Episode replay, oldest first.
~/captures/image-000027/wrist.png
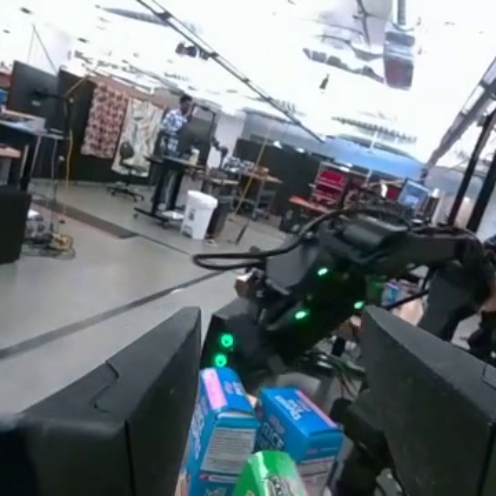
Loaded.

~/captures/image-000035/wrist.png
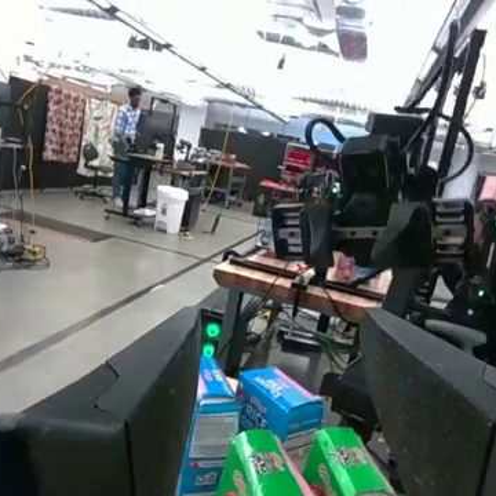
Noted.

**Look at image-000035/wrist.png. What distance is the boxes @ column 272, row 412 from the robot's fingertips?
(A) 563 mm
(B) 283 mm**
(B) 283 mm

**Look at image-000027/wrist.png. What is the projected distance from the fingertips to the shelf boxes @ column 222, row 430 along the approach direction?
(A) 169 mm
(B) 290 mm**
(A) 169 mm

